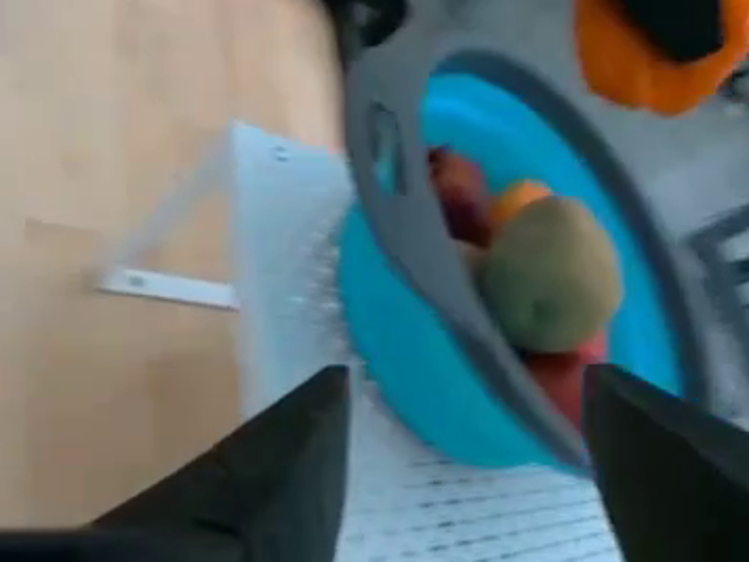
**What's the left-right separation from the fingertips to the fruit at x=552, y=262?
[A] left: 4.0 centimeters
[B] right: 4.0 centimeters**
[B]

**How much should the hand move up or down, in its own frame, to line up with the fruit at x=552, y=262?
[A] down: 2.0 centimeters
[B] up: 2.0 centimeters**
[A]

